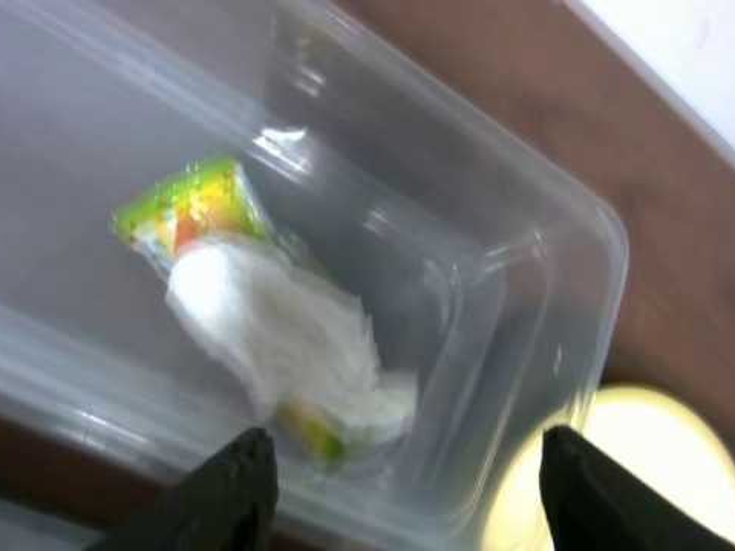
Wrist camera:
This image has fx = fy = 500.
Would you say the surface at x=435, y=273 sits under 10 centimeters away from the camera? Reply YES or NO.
NO
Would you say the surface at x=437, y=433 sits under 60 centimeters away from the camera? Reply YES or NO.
YES
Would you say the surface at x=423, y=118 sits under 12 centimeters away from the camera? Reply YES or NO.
NO
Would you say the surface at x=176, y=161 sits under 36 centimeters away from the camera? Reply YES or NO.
YES
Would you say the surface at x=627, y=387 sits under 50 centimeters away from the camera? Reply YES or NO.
YES
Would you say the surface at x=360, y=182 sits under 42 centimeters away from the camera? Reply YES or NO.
YES
